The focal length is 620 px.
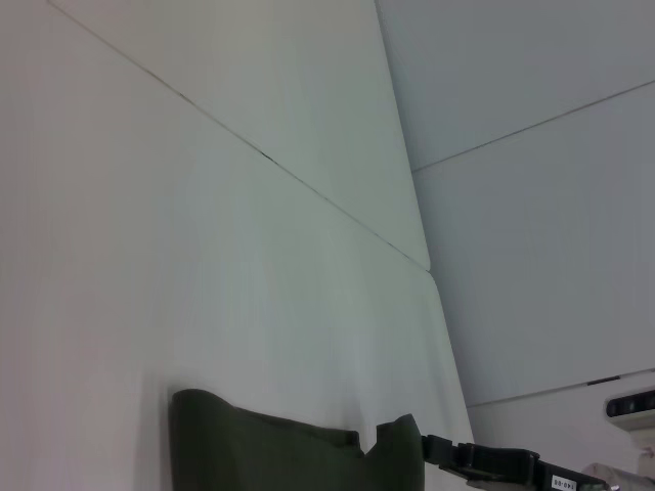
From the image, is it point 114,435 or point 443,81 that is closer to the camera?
point 114,435

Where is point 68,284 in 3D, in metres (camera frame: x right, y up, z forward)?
(-0.121, -0.017, 0.301)

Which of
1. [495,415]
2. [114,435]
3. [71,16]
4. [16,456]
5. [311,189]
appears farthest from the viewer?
[495,415]

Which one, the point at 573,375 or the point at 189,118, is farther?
the point at 573,375

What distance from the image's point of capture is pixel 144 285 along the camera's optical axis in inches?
13.74

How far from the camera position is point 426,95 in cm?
101.9

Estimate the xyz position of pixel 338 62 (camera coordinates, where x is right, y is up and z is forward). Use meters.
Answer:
(0.022, 0.242, 0.808)

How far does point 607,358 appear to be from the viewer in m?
0.818

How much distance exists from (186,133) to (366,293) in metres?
0.292

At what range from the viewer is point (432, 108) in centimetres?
100.9

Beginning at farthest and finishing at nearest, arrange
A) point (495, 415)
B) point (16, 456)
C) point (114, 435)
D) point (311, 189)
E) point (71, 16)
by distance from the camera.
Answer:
point (495, 415)
point (311, 189)
point (71, 16)
point (114, 435)
point (16, 456)

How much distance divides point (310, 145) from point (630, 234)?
0.473m

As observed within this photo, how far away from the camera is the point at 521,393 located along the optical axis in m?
0.859

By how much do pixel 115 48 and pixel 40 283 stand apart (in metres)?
0.177

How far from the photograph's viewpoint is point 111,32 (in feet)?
1.290

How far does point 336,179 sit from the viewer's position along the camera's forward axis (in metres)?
0.675

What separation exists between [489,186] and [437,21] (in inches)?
11.91

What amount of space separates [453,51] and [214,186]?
27.22 inches

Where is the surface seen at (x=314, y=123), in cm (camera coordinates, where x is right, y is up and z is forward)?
(-0.7, 13.6, 66.8)

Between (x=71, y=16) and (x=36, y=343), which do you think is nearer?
(x=36, y=343)

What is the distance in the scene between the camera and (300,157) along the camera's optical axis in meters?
0.605

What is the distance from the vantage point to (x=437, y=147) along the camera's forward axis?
0.992m

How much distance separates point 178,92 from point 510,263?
1.985 feet
